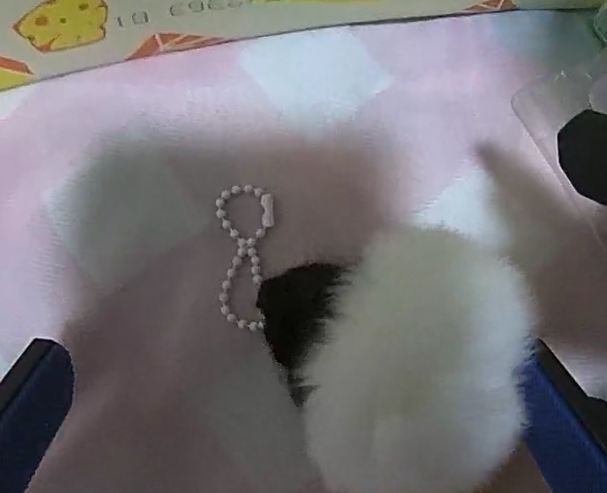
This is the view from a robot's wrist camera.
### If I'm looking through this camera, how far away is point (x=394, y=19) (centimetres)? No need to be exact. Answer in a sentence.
The distance from the camera to point (x=394, y=19) is 15 cm.

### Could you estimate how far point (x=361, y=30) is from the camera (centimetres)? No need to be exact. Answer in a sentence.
Measured from the camera, point (x=361, y=30) is 15 cm away.

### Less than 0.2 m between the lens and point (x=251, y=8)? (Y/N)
Y

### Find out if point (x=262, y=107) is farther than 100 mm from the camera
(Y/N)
Y

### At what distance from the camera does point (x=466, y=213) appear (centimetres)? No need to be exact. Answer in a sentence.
Point (x=466, y=213) sits 14 cm from the camera.

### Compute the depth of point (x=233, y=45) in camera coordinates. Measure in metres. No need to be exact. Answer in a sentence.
The camera sees point (x=233, y=45) at a depth of 0.15 m.

